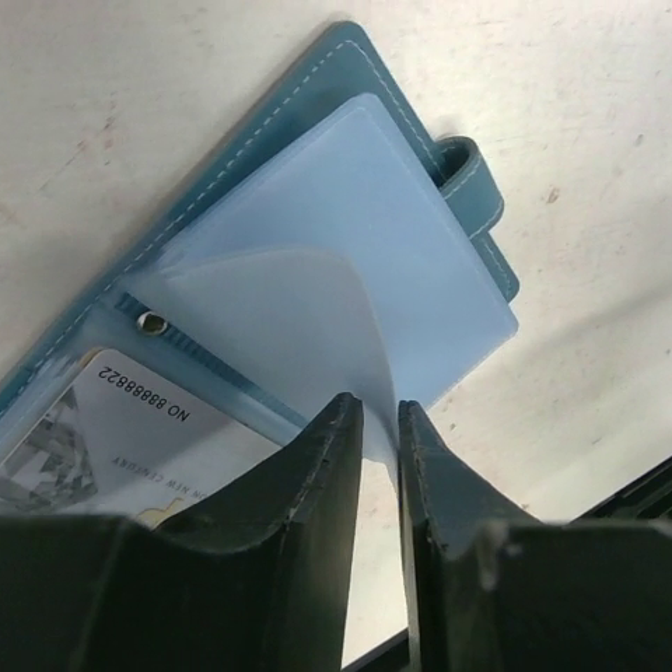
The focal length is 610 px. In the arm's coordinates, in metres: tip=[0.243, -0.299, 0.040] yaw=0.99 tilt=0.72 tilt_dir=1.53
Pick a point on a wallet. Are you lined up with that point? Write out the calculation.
Wallet: at (317, 280)
Where the gripper would land if it went straight down: (345, 384)
Offset right in the picture ≈ -0.006 m
Offset up in the picture ≈ 0.031 m
Picture right, in the arm's axes = (cos(yaw), sin(yaw)) = (cos(0.99), sin(0.99)) = (0.549, 0.836)
Picture up, in the arm's axes = (-sin(yaw), cos(yaw)) = (-0.836, 0.549)
Move = offset right × picture right + offset up × picture up = -0.006 × (0.549, 0.836) + 0.031 × (-0.836, 0.549) = (-0.029, 0.012) m
Target = tip + move = (0.243, -0.299) + (-0.029, 0.012) = (0.214, -0.287) m
Distance to move = √((-0.029)² + 0.012²) = 0.031 m
Lined up (within 0.02 m)? 0.031 ≥ 0.02, so no
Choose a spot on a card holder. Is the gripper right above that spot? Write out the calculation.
Card holder: at (338, 73)
Where the gripper would land if it went straight down: (345, 384)
Offset right in the picture ≈ 0.009 m
Offset up in the picture ≈ 0.073 m
Picture right, in the arm's axes = (cos(yaw), sin(yaw)) = (cos(0.99), sin(0.99)) = (0.549, 0.836)
Picture up, in the arm's axes = (-sin(yaw), cos(yaw)) = (-0.836, 0.549)
Move = offset right × picture right + offset up × picture up = 0.009 × (0.549, 0.836) + 0.073 × (-0.836, 0.549) = (-0.056, 0.048) m
Target = tip + move = (0.243, -0.299) + (-0.056, 0.048) = (0.187, -0.251) m
Distance to move = √((-0.056)² + 0.048²) = 0.074 m
Lined up (within 0.02 m)? 0.074 ≥ 0.02, so no
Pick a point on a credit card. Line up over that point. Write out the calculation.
Credit card: at (132, 448)
Where the gripper would land if it went straight down: (345, 384)
Offset right in the picture ≈ -0.052 m
Offset up in the picture ≈ -0.004 m
Picture right, in the arm's axes = (cos(yaw), sin(yaw)) = (cos(0.99), sin(0.99)) = (0.549, 0.836)
Picture up, in the arm's axes = (-sin(yaw), cos(yaw)) = (-0.836, 0.549)
Move = offset right × picture right + offset up × picture up = -0.052 × (0.549, 0.836) + (-0.004) × (-0.836, 0.549) = (-0.025, -0.046) m
Target = tip + move = (0.243, -0.299) + (-0.025, -0.046) = (0.218, -0.345) m
Distance to move = √((-0.025)² + (-0.046)²) = 0.052 m
Lined up before the move (within 0.02 m)? 0.052 ≥ 0.02, so no
